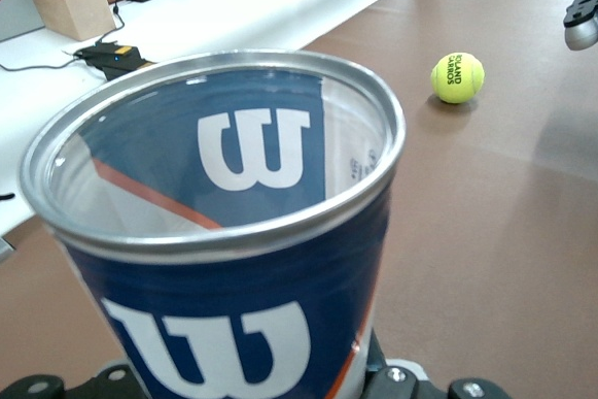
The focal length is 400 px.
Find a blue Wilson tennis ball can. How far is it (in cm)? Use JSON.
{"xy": [225, 256], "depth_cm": 6.7}
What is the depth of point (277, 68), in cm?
12.9
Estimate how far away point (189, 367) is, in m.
0.081
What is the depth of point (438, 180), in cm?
43.3
